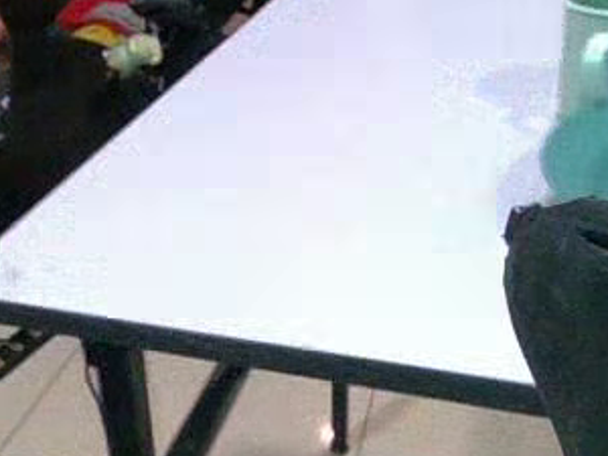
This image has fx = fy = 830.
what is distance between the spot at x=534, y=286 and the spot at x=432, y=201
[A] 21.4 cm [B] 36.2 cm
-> [B] 36.2 cm
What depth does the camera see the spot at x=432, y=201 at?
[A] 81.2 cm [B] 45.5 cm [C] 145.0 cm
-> [B] 45.5 cm
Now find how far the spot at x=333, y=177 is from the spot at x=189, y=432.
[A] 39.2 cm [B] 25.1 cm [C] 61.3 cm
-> [B] 25.1 cm
